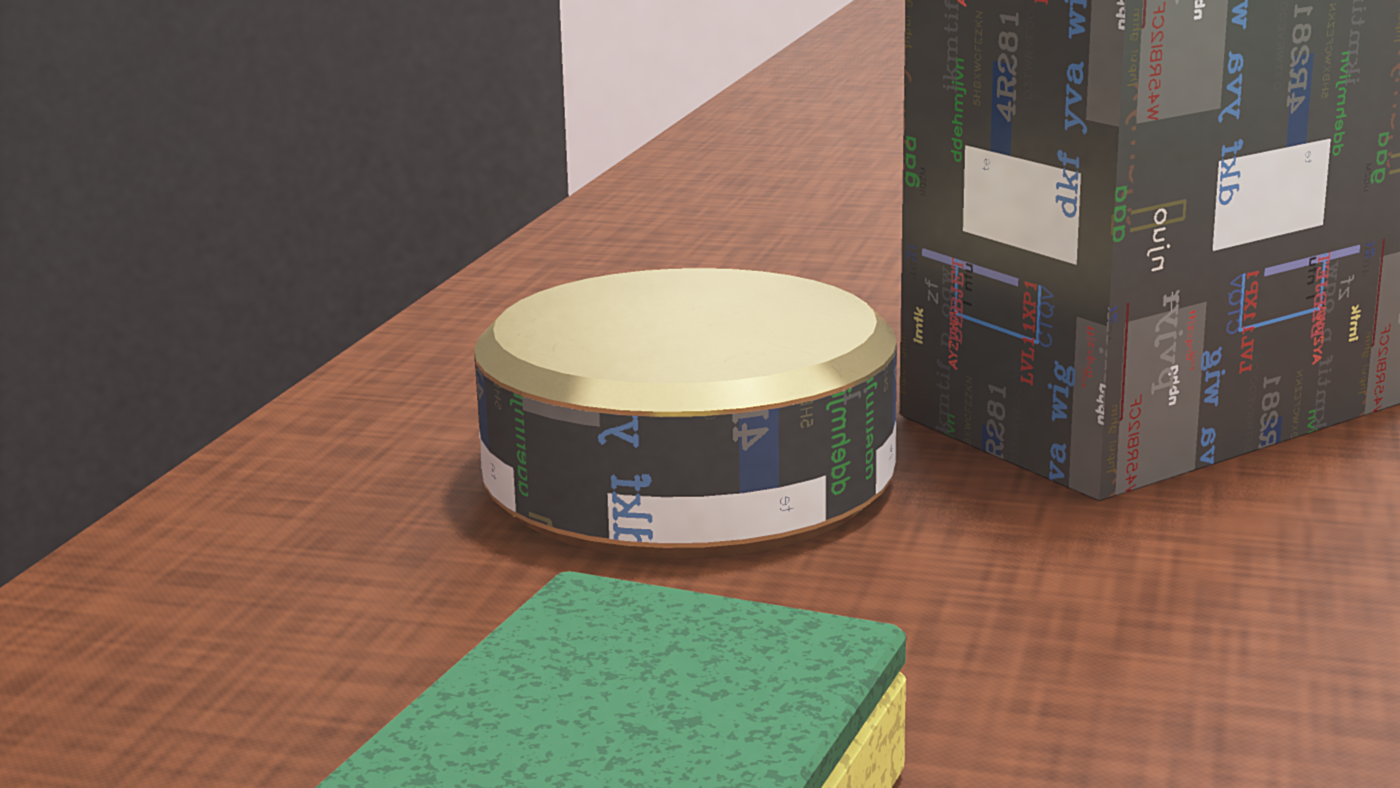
(1) the depth at the can near (687, 411)?
Solution: About 342mm.
(2) the depth at pixel (1285, 27)?
Solution: About 369mm.
(3) the depth at pixel (1294, 210)?
Solution: About 386mm.
